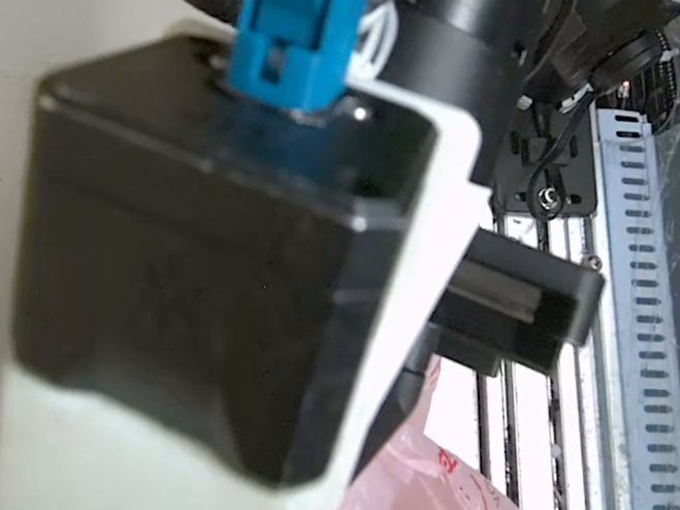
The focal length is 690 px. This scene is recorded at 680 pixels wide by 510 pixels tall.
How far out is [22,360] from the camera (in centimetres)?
5.9

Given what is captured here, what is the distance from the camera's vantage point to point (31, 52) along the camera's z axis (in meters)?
0.446

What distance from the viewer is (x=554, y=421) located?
0.463 m

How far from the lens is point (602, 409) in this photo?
1.526 feet

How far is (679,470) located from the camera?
0.464 metres

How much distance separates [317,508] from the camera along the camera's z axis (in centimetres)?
6.3

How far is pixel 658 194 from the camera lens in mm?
489

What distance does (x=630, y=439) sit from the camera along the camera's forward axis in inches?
18.18

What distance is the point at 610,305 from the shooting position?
473 mm
